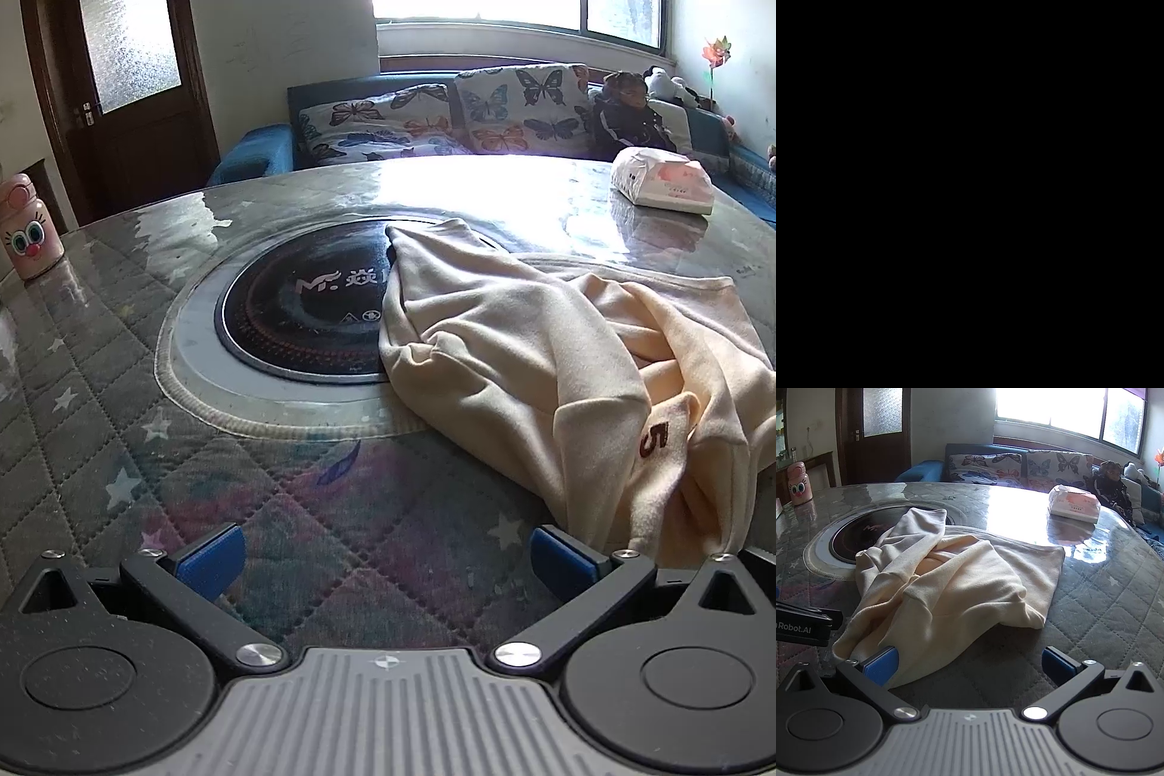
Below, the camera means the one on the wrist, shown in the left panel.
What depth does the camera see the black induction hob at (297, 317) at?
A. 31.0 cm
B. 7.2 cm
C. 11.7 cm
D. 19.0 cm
A.
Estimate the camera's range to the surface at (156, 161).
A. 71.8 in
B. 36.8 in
A.
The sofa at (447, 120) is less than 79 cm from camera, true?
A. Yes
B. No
B.
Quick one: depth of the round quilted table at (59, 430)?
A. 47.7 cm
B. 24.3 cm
B.
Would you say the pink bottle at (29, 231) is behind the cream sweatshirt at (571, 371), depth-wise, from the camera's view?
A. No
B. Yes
B.
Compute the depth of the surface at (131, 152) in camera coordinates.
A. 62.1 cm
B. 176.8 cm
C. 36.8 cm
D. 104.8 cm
B.
